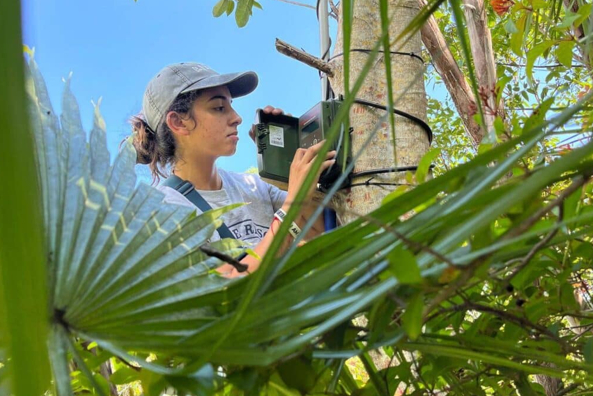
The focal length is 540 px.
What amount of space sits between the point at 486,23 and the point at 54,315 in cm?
186

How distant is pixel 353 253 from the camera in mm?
227

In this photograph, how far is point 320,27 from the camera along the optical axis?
1.61m

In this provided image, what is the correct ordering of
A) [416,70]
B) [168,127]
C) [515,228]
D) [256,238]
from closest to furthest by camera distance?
[515,228], [416,70], [256,238], [168,127]

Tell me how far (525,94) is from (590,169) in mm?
2225

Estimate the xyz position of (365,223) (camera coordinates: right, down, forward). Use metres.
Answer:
(0.03, 0.01, 0.27)

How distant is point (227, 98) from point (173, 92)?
0.15 m

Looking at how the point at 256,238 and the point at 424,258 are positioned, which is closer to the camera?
the point at 424,258

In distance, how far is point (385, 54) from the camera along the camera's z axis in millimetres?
210

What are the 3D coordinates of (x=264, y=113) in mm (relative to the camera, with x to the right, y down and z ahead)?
(-74, -195, 1245)

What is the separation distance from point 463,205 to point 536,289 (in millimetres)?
204

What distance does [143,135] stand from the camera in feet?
5.21

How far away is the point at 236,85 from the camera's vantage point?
5.07 ft

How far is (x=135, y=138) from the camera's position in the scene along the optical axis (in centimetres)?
163

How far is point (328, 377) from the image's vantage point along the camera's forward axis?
317mm

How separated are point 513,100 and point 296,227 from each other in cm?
185

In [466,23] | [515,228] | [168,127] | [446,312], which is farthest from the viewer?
[466,23]

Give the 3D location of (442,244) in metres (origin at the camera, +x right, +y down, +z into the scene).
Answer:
(0.06, 0.02, 0.21)

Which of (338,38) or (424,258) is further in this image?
(338,38)

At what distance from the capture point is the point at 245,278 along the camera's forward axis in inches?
10.3

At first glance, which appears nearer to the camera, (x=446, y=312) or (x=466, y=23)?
(x=446, y=312)

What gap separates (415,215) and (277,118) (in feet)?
3.52

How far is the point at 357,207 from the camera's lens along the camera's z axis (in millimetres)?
949
